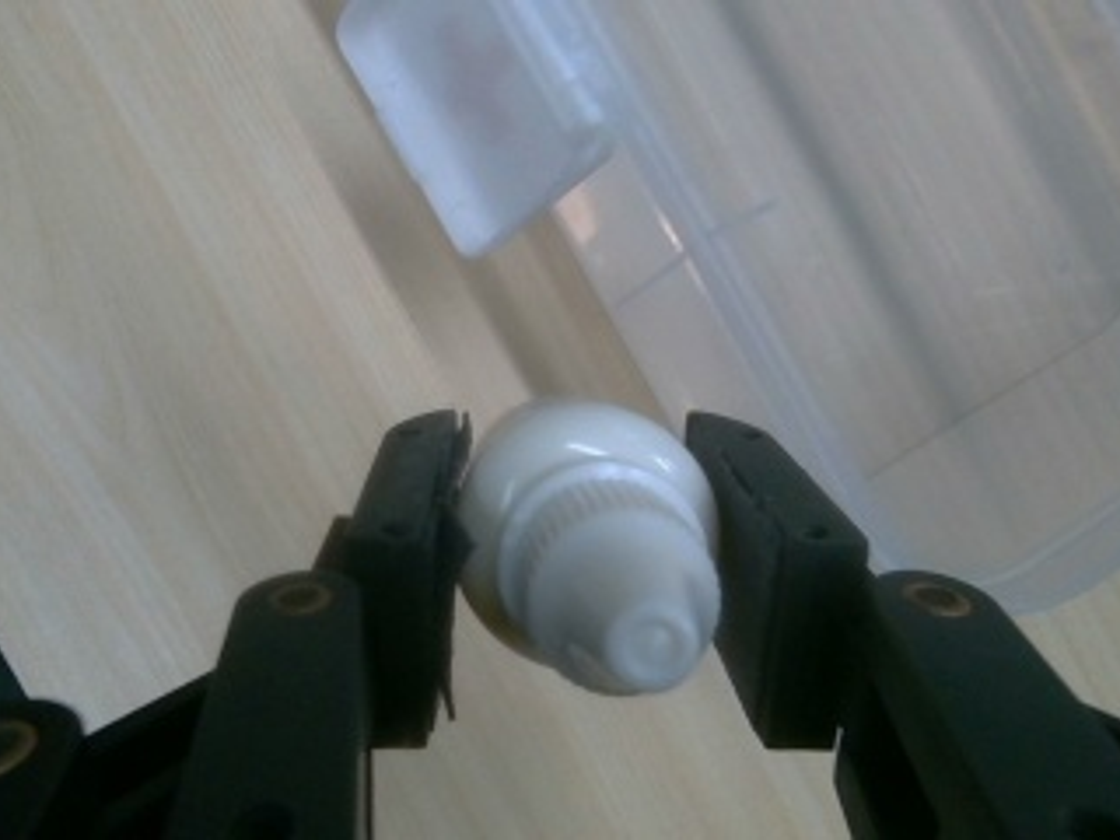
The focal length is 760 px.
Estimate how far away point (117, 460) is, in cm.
23.3
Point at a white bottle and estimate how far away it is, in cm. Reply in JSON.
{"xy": [586, 533], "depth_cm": 7.4}
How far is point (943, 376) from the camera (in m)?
0.26
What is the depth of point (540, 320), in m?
0.25
